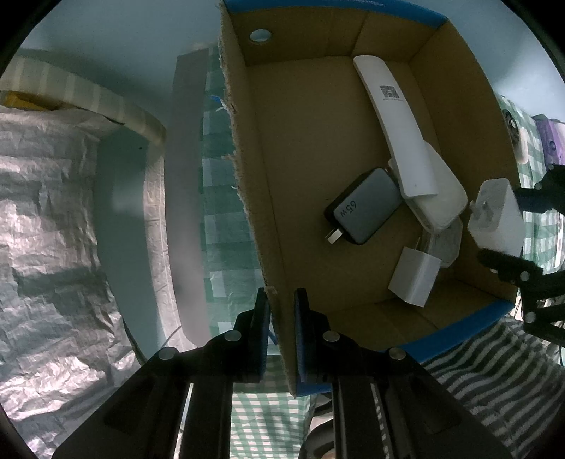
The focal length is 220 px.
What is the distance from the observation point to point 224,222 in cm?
21.7

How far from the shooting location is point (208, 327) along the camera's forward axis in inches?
9.15

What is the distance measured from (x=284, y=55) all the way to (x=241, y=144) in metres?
0.179

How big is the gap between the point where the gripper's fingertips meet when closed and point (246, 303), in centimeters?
10.9

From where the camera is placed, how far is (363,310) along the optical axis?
0.676ft

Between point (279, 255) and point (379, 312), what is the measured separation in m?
0.117

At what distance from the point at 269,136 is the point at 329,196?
0.281 feet

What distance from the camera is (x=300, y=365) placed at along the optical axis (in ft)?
0.235

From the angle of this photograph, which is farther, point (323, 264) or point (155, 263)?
point (155, 263)

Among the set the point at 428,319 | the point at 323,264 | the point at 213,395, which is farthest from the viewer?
the point at 323,264

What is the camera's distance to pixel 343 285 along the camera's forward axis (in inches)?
8.52

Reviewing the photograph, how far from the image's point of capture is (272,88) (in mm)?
196

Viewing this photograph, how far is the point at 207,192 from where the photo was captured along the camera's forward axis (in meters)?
0.214

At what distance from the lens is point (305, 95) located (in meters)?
0.196

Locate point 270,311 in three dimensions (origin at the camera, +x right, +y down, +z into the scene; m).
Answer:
(-0.005, 0.038, 0.105)

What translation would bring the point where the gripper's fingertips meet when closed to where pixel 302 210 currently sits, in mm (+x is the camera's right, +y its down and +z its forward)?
(21, -61, 80)

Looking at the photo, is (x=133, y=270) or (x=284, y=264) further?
(x=133, y=270)

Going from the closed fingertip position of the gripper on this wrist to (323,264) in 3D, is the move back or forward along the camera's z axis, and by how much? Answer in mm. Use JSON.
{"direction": "forward", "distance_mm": 85}

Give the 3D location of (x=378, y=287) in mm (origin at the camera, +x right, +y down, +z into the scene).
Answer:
(106, 54, 214)

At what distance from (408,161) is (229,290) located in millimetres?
221

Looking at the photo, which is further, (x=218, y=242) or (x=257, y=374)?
(x=218, y=242)

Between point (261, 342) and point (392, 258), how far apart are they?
184 mm

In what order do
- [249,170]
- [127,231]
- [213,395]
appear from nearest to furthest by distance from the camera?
[213,395] < [249,170] < [127,231]

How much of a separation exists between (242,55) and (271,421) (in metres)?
1.038

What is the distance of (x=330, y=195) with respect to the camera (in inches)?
8.17

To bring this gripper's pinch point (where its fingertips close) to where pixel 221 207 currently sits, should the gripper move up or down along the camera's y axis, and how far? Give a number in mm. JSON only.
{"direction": "up", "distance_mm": 65}

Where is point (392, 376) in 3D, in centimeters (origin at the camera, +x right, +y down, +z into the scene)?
(3.7, 4.7, 5.4)
